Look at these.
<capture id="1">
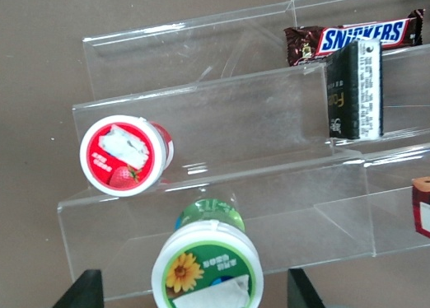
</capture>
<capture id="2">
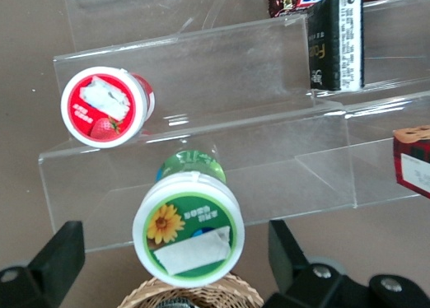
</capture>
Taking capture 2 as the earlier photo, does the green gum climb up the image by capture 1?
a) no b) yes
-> a) no
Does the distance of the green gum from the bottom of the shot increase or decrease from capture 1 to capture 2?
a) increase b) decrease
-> a) increase
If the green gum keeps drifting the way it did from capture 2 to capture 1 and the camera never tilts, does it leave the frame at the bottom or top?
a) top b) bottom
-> b) bottom
